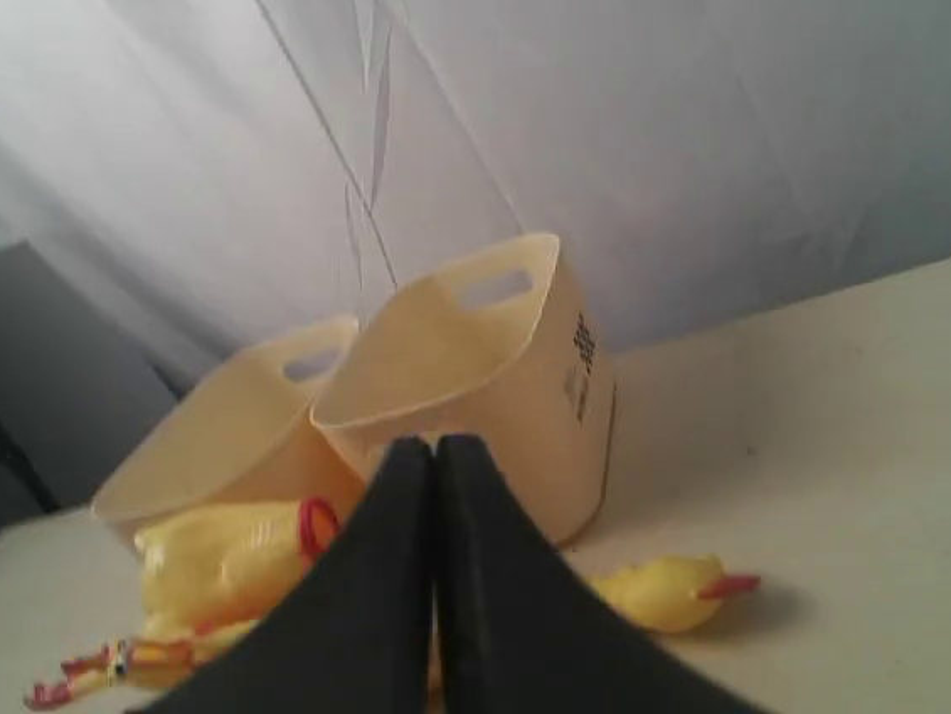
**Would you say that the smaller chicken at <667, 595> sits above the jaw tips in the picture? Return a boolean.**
False

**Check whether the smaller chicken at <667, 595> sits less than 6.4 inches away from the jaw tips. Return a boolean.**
False

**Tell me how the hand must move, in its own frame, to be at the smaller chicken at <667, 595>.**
4.9 inches right, 9.2 inches down, 9.7 inches forward

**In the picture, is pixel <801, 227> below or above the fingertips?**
Above

